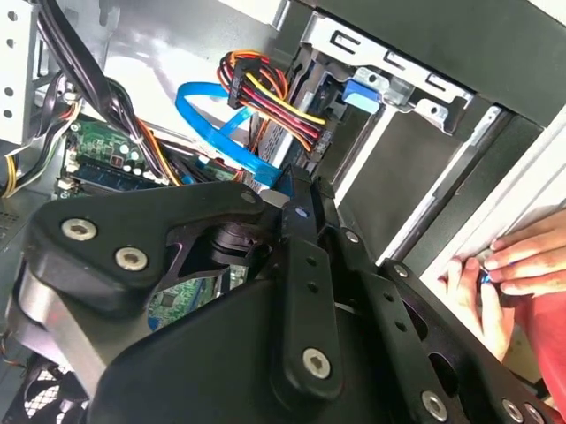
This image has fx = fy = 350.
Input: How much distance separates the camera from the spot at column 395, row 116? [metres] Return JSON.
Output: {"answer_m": 0.285}
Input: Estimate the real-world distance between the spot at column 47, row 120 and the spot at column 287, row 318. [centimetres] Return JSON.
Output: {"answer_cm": 24.2}
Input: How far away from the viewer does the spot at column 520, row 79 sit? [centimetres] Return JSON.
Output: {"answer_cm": 15.0}
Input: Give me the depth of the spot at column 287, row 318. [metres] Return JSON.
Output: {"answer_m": 0.072}
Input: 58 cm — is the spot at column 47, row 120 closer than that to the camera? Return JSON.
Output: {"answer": true}
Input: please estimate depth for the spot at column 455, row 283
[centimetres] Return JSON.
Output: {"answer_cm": 44.4}
